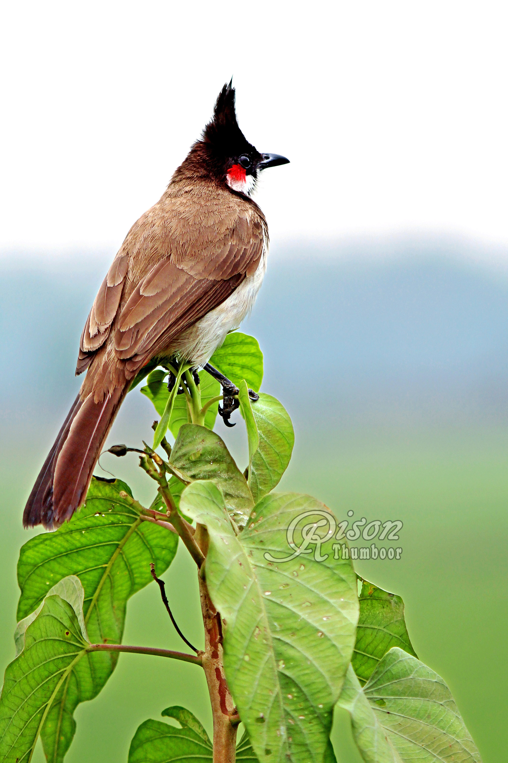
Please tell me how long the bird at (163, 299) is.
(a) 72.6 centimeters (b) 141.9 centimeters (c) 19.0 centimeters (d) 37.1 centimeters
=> (c) 19.0 centimeters
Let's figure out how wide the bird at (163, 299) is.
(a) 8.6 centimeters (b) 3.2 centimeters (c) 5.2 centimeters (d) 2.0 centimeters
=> (c) 5.2 centimeters
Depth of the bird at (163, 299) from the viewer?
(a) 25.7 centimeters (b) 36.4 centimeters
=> (b) 36.4 centimeters
